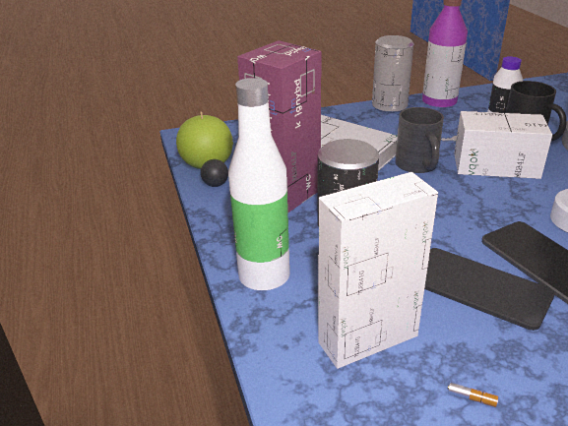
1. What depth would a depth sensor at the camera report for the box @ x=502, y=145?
82.8 centimetres
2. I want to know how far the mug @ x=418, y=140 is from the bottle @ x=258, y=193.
34.6 centimetres
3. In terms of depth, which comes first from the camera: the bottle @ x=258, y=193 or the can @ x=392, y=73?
The bottle
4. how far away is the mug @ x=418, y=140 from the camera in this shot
84.2 centimetres
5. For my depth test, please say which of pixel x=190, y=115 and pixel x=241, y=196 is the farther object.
Pixel x=190, y=115
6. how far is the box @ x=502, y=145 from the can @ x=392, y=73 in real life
26.5 centimetres
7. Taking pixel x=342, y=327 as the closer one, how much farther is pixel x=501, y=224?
22.2 centimetres
